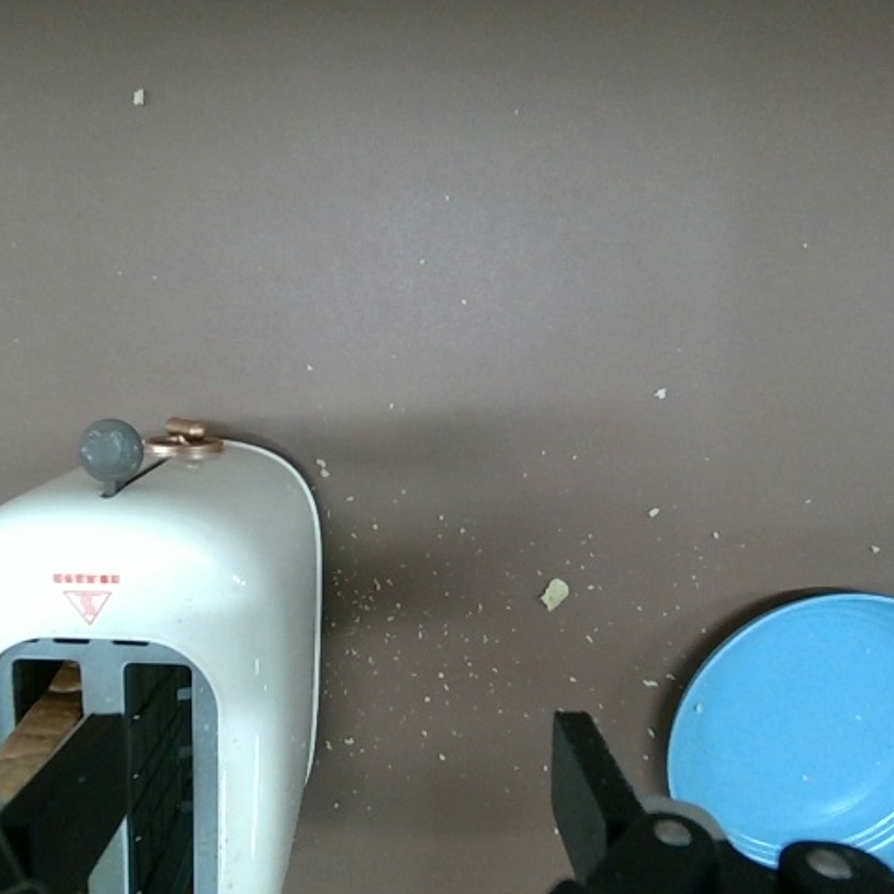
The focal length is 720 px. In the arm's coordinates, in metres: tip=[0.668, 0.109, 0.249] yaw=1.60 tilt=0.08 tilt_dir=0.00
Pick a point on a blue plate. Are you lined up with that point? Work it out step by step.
Blue plate: pixel (822, 727)
Spot straight below the gripper: (371, 486)
Error right in the image ≈ 0.275 m
Error up in the image ≈ -0.156 m
Image right, in the arm's axes = (cos(yaw), sin(yaw)) = (cos(1.60), sin(1.60)) = (-0.029, 1.000)
Image up, in the arm's axes = (-sin(yaw), cos(yaw)) = (-1.000, -0.029)
Move = error right · image right + error up · image up = 0.275 · (-0.029, 1.000) + (-0.156) · (-1.000, -0.029) = (0.148, 0.280) m
Target = tip + move = (0.668, 0.109) + (0.148, 0.280) = (0.816, 0.389) m
Distance to move = √(0.148² + 0.280²) = 0.317 m
Lined up (within 0.02 m)? 0.317 ≥ 0.02, so no
